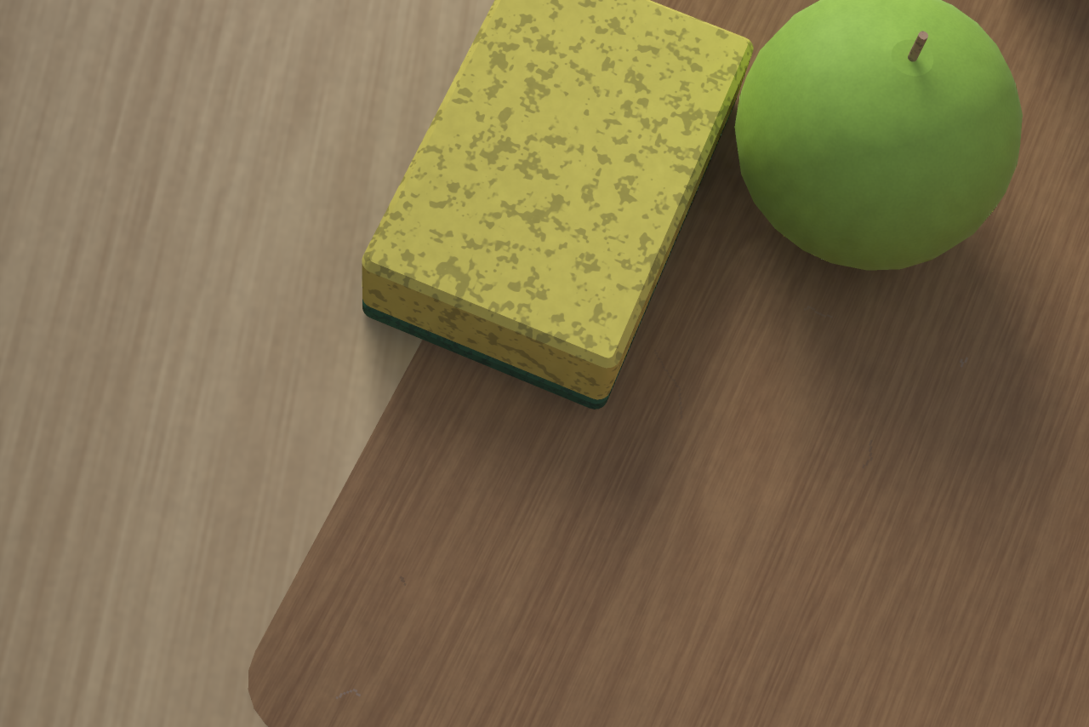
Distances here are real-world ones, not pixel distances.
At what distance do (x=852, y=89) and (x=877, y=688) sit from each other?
0.511 ft

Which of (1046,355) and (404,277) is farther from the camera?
(1046,355)

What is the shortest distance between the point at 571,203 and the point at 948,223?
100mm

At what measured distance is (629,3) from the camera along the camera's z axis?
0.511m

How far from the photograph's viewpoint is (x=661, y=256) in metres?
0.481

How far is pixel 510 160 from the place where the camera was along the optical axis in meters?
0.487

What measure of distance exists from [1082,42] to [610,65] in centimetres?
16.0

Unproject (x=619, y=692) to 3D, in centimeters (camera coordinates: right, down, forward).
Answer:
(1.9, 8.5, 46.2)

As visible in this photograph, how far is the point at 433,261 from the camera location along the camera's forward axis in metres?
0.473

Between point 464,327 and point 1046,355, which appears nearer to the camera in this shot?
point 464,327

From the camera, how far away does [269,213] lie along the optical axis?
51.0cm

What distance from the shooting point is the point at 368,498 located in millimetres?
478

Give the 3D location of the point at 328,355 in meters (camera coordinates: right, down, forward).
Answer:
(-0.059, -0.002, 0.494)

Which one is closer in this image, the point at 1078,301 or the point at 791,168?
the point at 791,168

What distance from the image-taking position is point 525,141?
49.0 centimetres

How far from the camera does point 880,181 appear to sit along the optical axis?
46.2cm

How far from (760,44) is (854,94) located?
0.092 m
